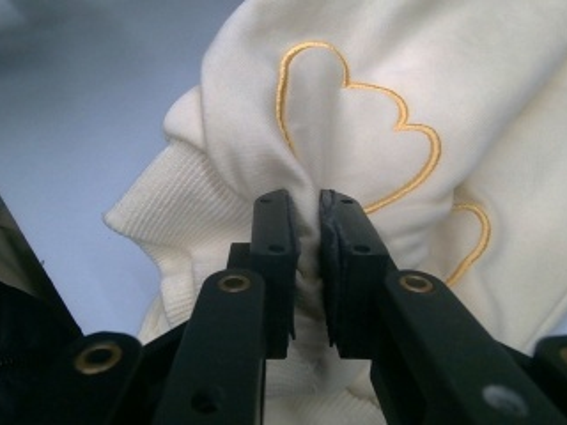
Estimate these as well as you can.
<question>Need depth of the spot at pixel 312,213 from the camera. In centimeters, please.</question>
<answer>10.5 centimeters</answer>
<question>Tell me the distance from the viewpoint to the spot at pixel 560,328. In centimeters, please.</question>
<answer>11.0 centimeters</answer>
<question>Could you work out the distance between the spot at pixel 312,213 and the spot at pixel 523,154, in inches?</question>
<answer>3.5 inches</answer>
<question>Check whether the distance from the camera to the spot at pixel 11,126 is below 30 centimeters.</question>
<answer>yes</answer>
